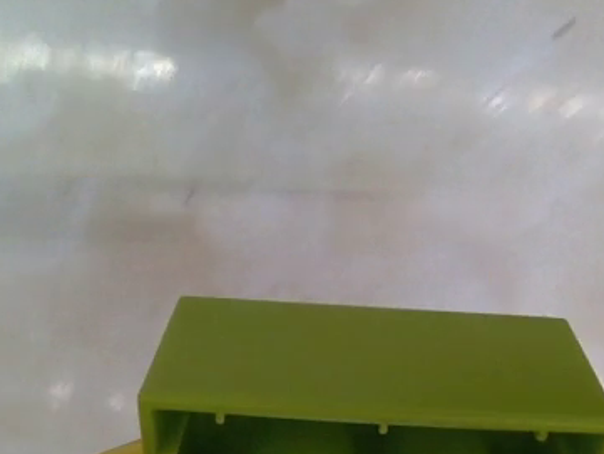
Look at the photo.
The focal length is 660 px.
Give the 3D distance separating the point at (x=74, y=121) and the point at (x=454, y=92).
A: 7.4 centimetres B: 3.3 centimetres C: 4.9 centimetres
A
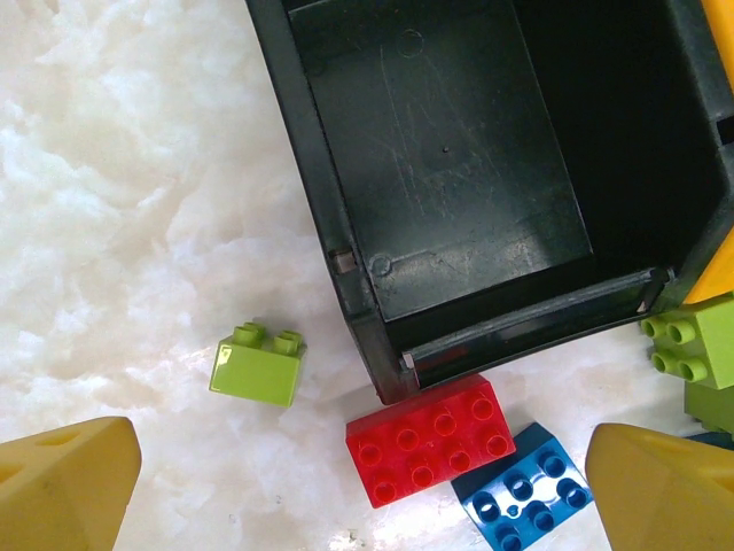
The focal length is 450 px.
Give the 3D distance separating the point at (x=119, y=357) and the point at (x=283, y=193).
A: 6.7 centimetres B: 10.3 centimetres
B
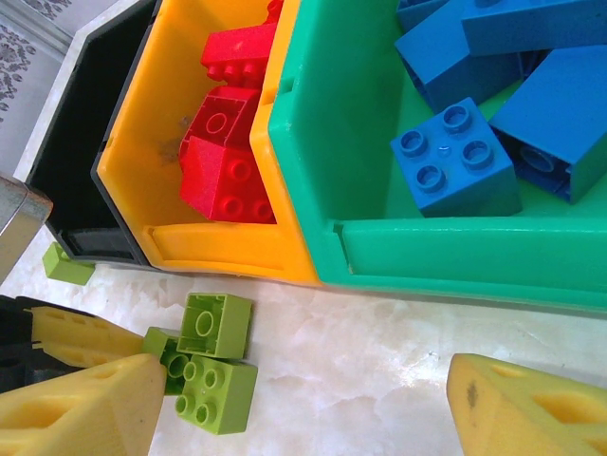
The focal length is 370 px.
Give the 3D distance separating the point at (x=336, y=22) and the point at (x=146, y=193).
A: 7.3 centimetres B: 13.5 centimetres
B
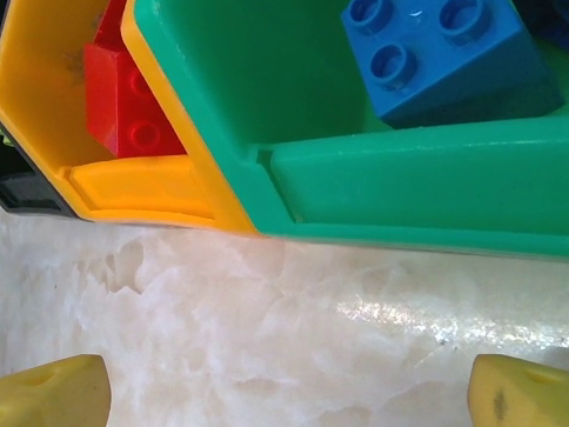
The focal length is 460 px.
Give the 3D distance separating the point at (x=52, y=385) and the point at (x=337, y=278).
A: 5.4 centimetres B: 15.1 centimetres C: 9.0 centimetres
C
